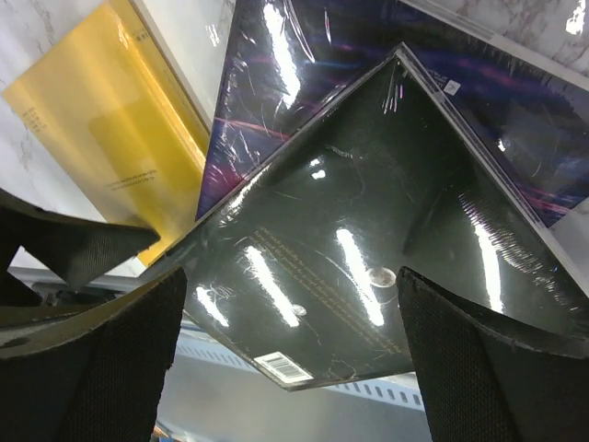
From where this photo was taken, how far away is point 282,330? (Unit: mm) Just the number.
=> 223
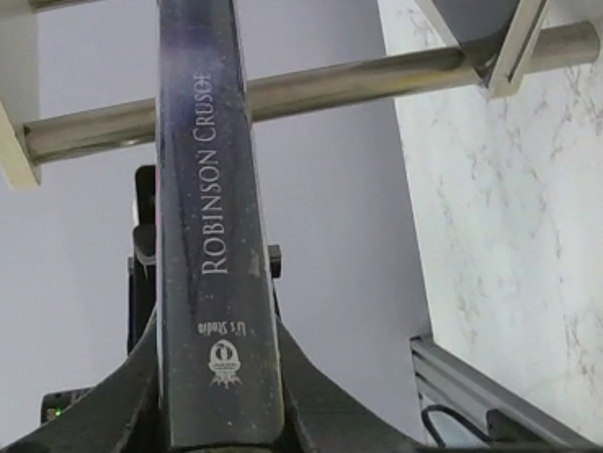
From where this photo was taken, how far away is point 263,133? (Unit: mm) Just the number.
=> 781
